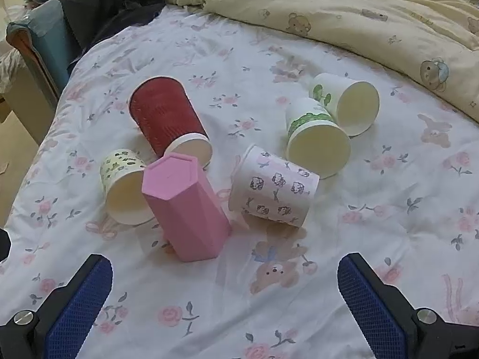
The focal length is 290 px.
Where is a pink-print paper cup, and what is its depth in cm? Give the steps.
Pixel: (274, 190)
Edges: (233, 173), (310, 207)
Apparent size = √((310 − 233)² + (207 − 173)²) = 84 px
Real size ≈ 7.4 cm
Distance from the camera = focal length × real size ÷ apparent size = 290 × 7.4 ÷ 84 = 25.5 cm
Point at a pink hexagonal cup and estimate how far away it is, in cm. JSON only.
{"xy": [187, 209], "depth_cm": 22.7}
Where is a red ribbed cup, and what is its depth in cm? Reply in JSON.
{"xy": [166, 118], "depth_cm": 33.9}
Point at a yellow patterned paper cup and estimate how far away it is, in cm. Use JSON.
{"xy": [124, 186], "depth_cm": 28.2}
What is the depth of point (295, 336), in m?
0.198
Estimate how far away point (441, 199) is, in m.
0.243
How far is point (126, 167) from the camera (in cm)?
28.7
